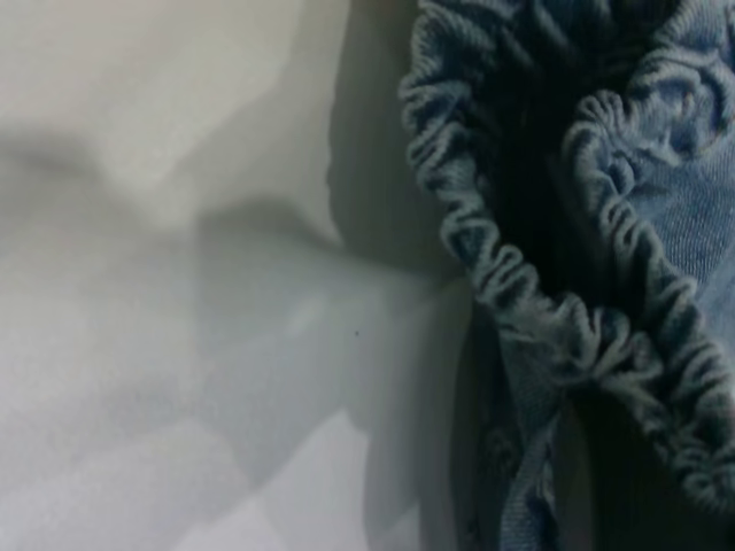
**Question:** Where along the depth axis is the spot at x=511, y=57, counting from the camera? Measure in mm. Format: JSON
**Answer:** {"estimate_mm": 132}

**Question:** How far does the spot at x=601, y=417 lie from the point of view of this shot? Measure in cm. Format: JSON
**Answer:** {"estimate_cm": 11.4}

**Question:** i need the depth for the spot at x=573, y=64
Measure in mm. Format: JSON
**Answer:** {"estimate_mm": 133}

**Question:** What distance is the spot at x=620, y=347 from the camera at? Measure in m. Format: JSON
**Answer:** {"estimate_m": 0.118}

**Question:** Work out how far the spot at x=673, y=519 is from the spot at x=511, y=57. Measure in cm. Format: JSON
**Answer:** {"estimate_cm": 8.4}

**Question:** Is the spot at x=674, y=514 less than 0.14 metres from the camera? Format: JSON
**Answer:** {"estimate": true}

